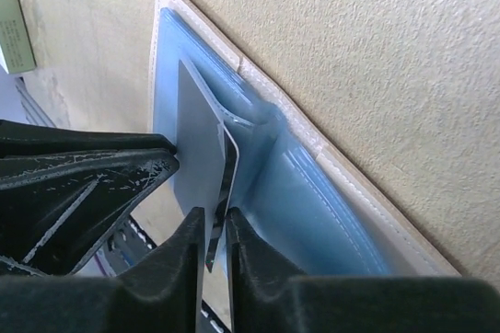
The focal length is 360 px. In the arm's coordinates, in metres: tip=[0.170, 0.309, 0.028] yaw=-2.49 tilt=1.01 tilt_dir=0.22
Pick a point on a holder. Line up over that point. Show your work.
Holder: pixel (312, 198)
Spot straight below the gripper: (247, 200)
Error right in the picture ≈ 0.037 m
Error up in the picture ≈ 0.024 m
Picture right, in the arm's axes = (cos(yaw), sin(yaw)) = (cos(-2.49), sin(-2.49)) = (-0.795, -0.606)
Picture up, in the arm's axes = (-sin(yaw), cos(yaw)) = (0.606, -0.795)
Move = error right · picture right + error up · picture up = 0.037 · (-0.795, -0.606) + 0.024 · (0.606, -0.795) = (-0.015, -0.042) m
Goal = tip + move = (0.170, 0.309) + (-0.015, -0.042) = (0.155, 0.267) m
Distance to move = √((-0.015)² + (-0.042)²) = 0.045 m
Lined up before the move (within 0.02 m)? 0.045 ≥ 0.02, so no
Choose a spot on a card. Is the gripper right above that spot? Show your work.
Card: pixel (198, 148)
Spot straight below the gripper: (247, 200)
Error right in the picture ≈ -0.019 m
Error up in the picture ≈ 0.021 m
Picture right, in the arm's axes = (cos(yaw), sin(yaw)) = (cos(-2.49), sin(-2.49)) = (-0.795, -0.606)
Picture up, in the arm's axes = (-sin(yaw), cos(yaw)) = (0.606, -0.795)
Move = error right · picture right + error up · picture up = -0.019 · (-0.795, -0.606) + 0.021 · (0.606, -0.795) = (0.028, -0.005) m
Goal = tip + move = (0.170, 0.309) + (0.028, -0.005) = (0.198, 0.304) m
Distance to move = √(0.028² + (-0.005)²) = 0.028 m
Lined up (within 0.02 m)? 0.028 ≥ 0.02, so no
